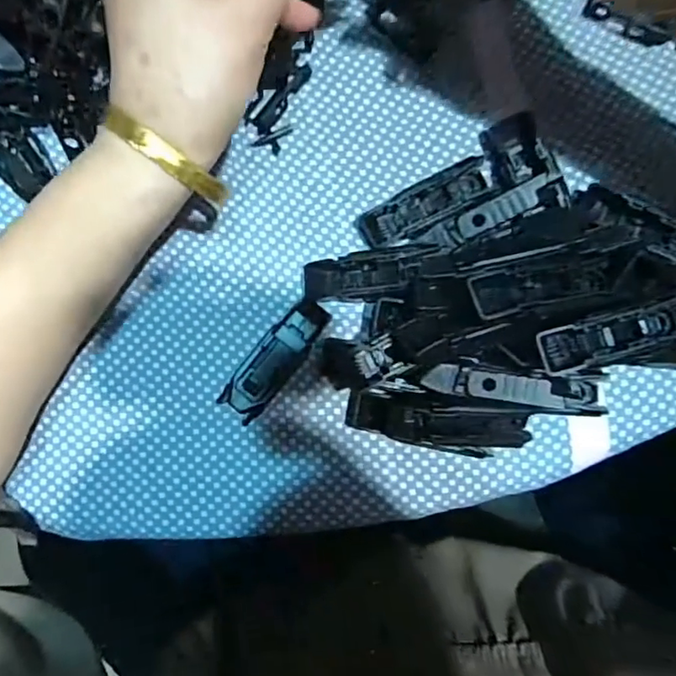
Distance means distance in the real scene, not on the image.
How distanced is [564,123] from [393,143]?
8.5 cm

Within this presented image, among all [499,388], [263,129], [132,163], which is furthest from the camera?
[263,129]

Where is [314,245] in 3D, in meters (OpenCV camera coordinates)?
(-0.013, -0.046, 0.276)

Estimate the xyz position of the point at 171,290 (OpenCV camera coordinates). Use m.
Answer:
(-0.085, -0.024, 0.271)

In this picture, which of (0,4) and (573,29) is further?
(573,29)

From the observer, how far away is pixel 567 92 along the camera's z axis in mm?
295

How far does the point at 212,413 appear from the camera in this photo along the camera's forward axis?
266 mm

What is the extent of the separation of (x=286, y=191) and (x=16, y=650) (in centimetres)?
23.1

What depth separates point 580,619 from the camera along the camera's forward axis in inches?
10.31

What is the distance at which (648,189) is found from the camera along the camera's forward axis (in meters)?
0.294

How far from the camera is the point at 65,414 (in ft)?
0.853

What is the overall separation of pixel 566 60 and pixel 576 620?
0.887ft

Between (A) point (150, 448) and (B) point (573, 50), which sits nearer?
(A) point (150, 448)

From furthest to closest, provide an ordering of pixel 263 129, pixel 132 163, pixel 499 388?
pixel 263 129 → pixel 499 388 → pixel 132 163

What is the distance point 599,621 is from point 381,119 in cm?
25.8

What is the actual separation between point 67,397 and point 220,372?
78 millimetres

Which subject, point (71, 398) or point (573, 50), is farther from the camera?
point (573, 50)

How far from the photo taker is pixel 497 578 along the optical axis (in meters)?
0.299

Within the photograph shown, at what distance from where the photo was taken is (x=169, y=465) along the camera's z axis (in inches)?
10.31

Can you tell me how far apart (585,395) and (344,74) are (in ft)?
0.652

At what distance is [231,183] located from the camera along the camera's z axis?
0.904 ft

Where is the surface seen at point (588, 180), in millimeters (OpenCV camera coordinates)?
(120, -76, 289)

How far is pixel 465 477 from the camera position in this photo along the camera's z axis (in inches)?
10.73
